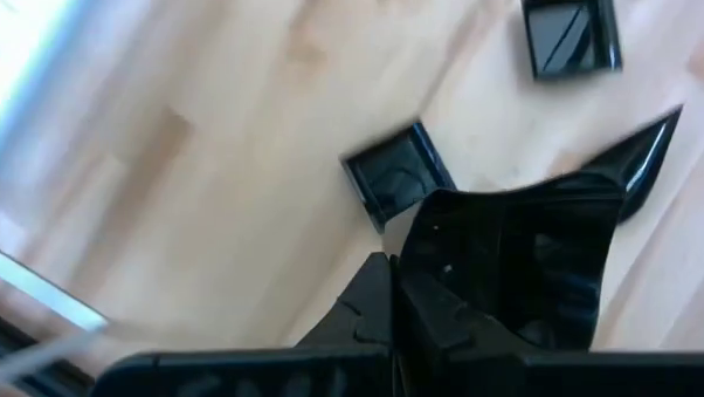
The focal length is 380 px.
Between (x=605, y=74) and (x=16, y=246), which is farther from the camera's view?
(x=16, y=246)

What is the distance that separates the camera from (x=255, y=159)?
282 millimetres

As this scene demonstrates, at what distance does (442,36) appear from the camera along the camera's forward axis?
276 millimetres

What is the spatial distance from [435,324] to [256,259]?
0.760 feet

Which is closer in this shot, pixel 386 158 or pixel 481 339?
pixel 481 339

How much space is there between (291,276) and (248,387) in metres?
0.249

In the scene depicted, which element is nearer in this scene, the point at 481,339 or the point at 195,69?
the point at 481,339

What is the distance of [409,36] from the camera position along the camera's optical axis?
0.911 ft

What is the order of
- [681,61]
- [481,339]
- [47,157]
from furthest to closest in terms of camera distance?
[47,157], [681,61], [481,339]

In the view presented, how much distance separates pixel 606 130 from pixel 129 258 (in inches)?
14.34

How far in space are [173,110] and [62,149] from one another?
0.299 ft

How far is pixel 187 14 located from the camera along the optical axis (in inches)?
11.30

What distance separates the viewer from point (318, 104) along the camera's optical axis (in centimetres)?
28.0

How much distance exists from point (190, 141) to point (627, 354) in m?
0.295

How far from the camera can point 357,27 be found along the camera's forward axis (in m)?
0.280

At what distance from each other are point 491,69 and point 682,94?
13.7cm

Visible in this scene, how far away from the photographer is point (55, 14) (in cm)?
29.2

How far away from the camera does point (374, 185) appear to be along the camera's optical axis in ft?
0.878

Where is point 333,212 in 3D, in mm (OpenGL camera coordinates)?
(-13, -10, -278)

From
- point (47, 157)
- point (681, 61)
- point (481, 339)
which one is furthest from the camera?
point (47, 157)

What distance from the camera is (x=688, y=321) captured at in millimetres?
262

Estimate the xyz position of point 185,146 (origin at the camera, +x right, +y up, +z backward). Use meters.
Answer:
(-0.124, 0.038, -0.285)

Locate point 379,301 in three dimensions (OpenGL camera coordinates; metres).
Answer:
(0.006, -0.021, -0.075)
